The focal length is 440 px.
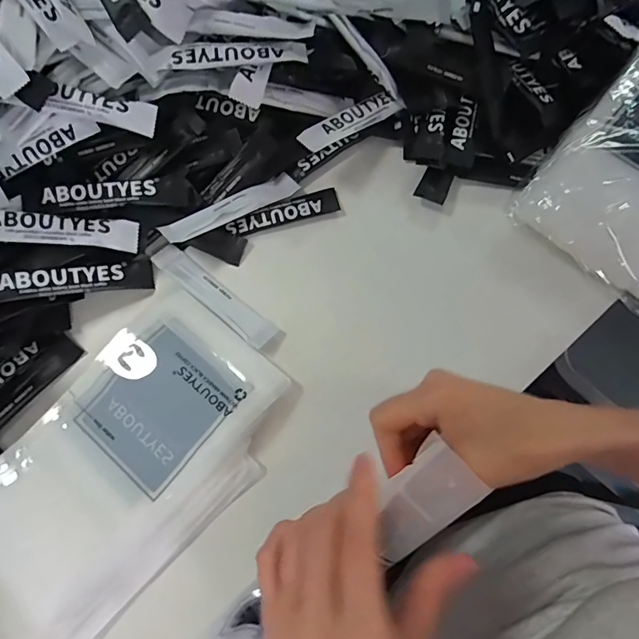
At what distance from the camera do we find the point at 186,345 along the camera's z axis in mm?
333

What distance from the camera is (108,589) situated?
0.971ft

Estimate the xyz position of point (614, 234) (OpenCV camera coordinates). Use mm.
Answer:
(215, -62, 319)

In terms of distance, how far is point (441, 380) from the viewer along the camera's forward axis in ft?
0.866

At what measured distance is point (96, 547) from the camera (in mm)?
291

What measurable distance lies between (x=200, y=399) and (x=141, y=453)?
5.6 cm

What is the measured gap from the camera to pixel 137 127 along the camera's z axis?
33.5cm

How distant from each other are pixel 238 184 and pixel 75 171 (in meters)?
0.127

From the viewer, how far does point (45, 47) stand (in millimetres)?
319

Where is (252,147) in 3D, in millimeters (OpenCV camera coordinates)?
(-56, -144, 366)

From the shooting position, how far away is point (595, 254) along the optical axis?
328 mm

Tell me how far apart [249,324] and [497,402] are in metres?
0.190

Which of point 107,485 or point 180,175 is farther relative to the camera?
point 180,175

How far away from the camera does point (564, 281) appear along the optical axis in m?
0.343

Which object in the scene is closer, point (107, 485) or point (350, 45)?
point (107, 485)

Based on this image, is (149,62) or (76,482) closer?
(76,482)

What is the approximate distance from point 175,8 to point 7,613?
42.6 cm

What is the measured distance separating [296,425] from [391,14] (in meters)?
0.330

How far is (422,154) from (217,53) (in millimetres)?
177

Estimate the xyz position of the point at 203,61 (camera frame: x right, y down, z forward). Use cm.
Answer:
(-8.7, -19.3, 32.8)

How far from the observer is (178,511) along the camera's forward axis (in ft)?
1.019
